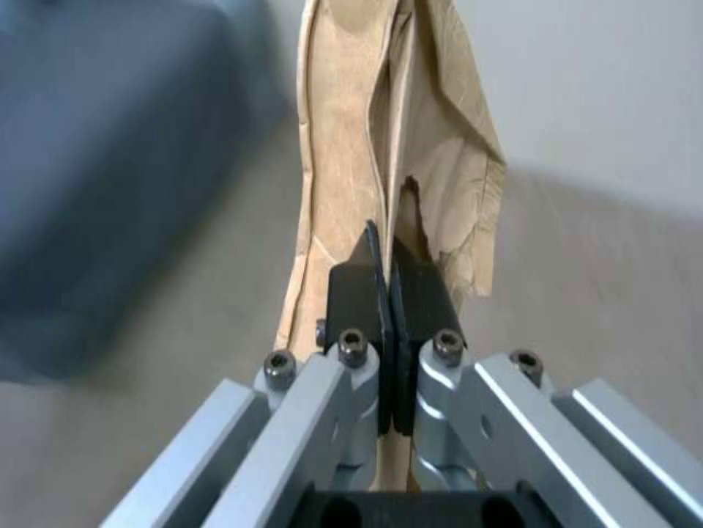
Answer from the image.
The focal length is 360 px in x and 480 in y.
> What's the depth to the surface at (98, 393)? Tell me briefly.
Depth: 62 cm.
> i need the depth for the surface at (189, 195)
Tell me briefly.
The depth is 71 cm.
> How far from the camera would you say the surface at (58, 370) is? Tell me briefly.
It's roughly 56 cm from the lens.
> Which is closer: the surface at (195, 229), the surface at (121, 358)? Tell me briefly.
The closer one is the surface at (121, 358).
